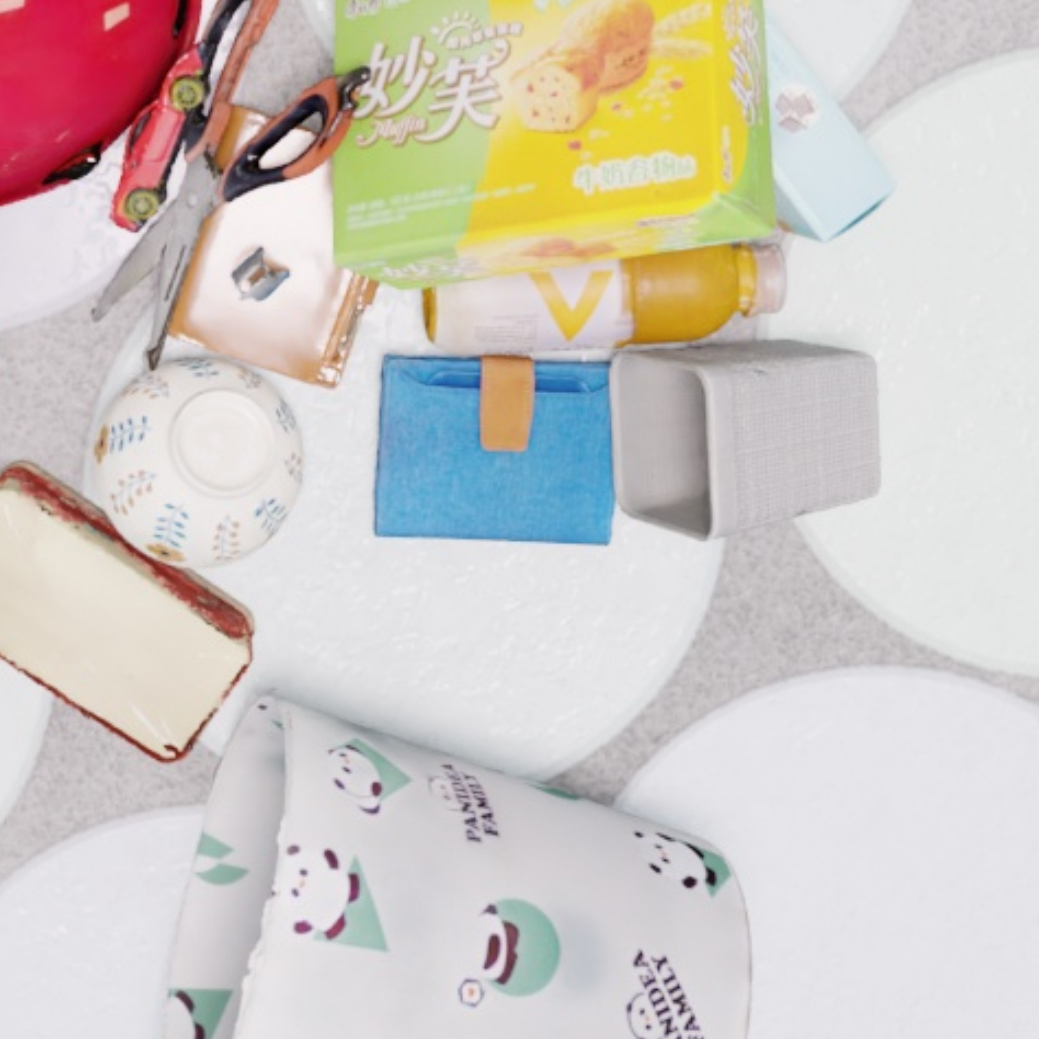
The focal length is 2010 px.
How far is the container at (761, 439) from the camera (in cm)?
105.5
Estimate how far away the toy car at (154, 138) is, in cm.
103.7
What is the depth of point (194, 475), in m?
1.03
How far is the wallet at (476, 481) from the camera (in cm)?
109.3
